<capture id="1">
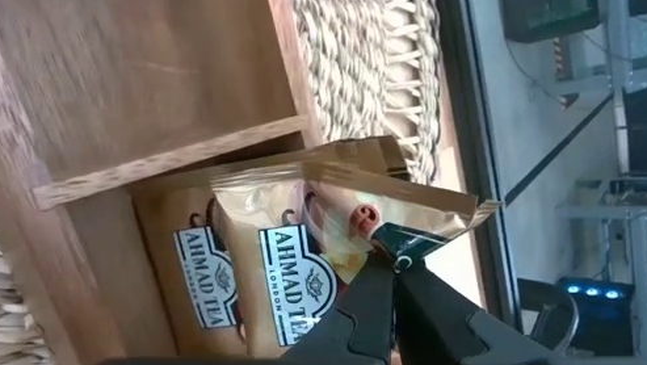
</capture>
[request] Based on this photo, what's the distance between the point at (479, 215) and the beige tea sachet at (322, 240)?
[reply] Roughly 3.8 cm.
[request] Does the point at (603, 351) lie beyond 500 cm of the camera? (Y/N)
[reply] N.
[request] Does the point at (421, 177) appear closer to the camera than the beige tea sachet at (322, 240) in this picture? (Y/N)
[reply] N.
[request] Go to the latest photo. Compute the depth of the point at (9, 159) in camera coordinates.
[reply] Roughly 8.0 cm.
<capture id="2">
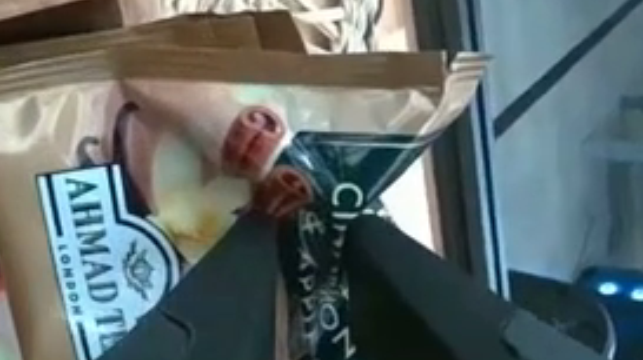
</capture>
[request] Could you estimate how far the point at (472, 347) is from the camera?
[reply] Roughly 7.1 cm.
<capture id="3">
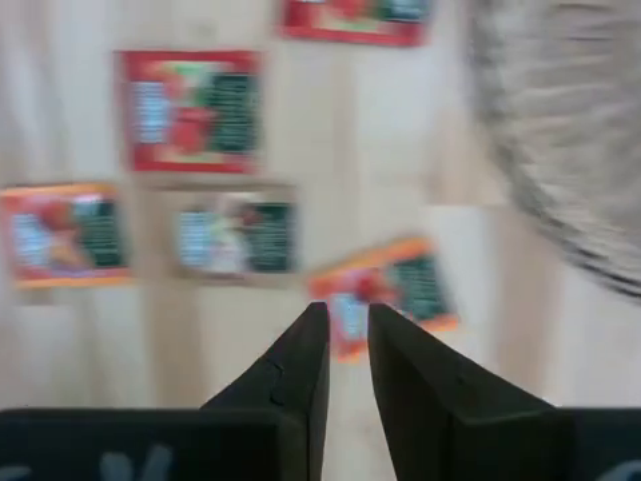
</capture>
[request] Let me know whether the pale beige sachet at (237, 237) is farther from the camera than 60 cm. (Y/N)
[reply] N.
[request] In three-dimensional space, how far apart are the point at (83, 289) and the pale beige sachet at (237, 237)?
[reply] Roughly 11.1 cm.
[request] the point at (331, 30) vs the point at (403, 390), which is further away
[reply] The point at (331, 30).
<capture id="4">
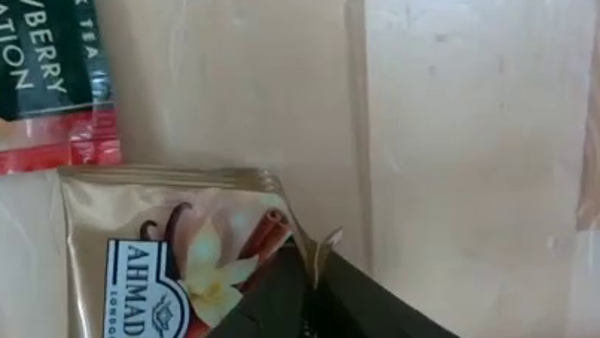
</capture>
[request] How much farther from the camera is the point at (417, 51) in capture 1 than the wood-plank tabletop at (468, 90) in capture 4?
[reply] 17.7 cm.
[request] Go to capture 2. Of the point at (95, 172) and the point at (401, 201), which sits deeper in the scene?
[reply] The point at (401, 201).
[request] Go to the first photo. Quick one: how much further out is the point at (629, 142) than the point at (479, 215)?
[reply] Roughly 348.1 cm.
